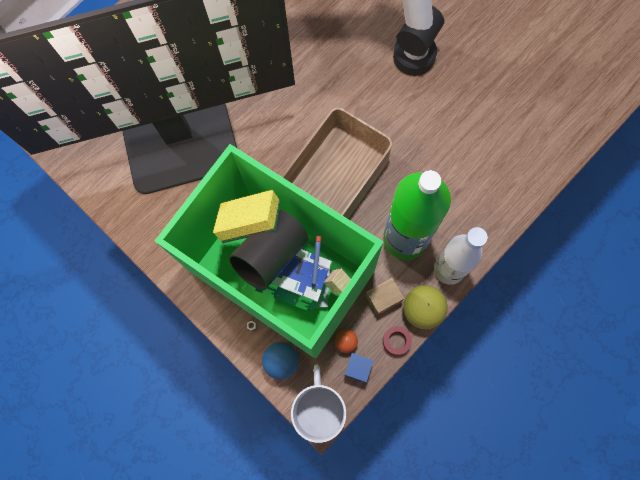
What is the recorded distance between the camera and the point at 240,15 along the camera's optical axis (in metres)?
0.872

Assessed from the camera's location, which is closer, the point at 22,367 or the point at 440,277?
the point at 440,277

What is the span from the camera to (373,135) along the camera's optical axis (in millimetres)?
1146

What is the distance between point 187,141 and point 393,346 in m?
0.581

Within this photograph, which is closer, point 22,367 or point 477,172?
point 477,172

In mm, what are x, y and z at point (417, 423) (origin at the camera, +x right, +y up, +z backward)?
(270, -508, -1627)

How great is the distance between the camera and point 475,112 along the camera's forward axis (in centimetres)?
121.3

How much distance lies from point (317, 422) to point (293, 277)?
0.269 meters

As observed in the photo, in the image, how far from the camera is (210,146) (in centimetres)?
119.7

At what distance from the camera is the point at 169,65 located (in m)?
0.938

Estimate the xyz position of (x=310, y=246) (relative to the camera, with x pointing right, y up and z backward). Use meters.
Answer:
(-0.018, -0.013, -1.144)

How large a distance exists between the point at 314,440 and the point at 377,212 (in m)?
0.449

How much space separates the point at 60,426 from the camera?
1.650m

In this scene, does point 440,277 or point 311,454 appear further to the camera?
point 311,454

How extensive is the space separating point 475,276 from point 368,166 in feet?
0.990

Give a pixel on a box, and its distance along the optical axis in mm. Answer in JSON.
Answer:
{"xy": [299, 281], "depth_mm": 1018}

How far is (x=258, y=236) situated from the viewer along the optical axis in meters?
0.941

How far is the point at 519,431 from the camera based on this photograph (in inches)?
63.59
